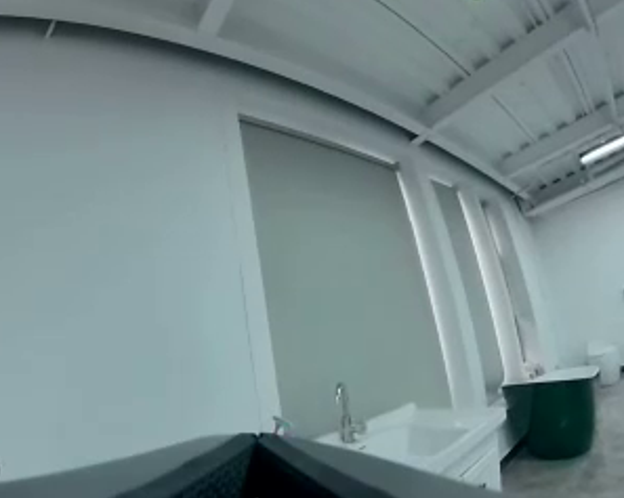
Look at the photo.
What distance separates point <181, 49> from the camera? Answer: about 59.2 in
please estimate depth for point <114, 276> Answer: about 36.3 in
Which is further off, point <146, 192> or point <309, 286>? Answer: point <309, 286>
